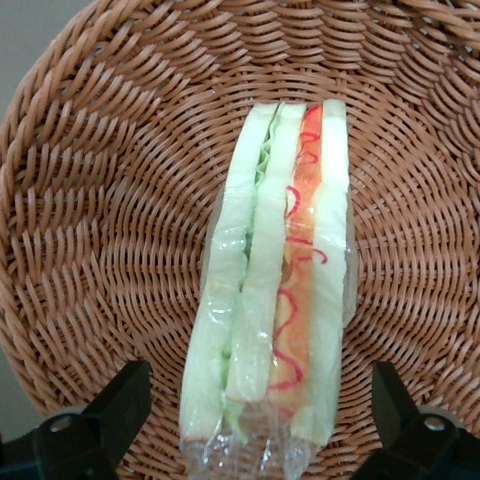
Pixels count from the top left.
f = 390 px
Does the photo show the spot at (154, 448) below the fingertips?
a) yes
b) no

a

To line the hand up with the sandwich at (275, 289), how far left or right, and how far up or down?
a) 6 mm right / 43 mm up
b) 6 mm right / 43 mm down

a

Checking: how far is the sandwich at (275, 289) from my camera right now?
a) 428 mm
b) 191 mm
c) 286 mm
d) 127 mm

d

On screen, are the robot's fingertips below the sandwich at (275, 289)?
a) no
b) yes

b

